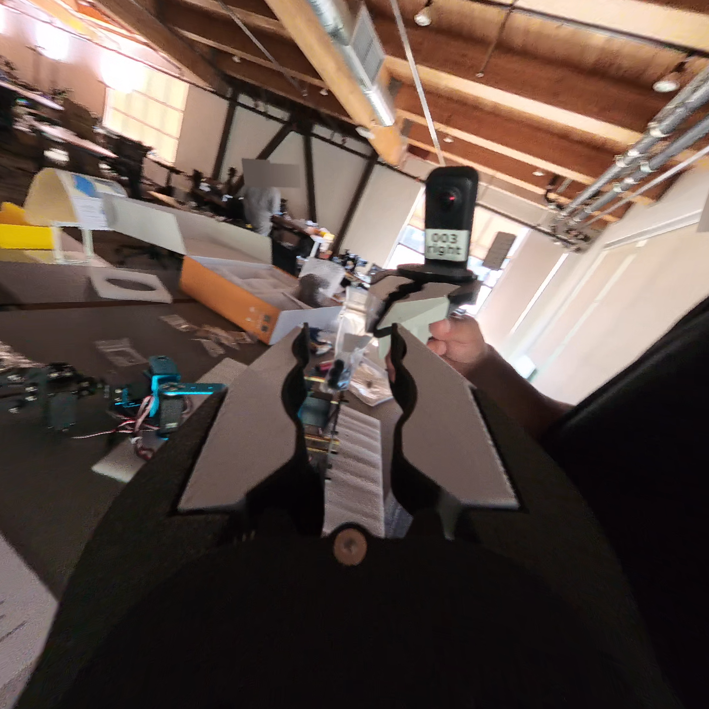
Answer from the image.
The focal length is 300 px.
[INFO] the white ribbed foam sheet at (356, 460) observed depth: 0.45 metres.
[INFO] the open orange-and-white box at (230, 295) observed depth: 0.67 metres.
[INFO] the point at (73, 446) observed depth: 0.30 metres.
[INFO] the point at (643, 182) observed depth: 3.41 metres.
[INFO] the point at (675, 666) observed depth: 0.16 metres.
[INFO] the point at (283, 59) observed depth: 4.86 metres.
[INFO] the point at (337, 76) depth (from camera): 3.51 metres.
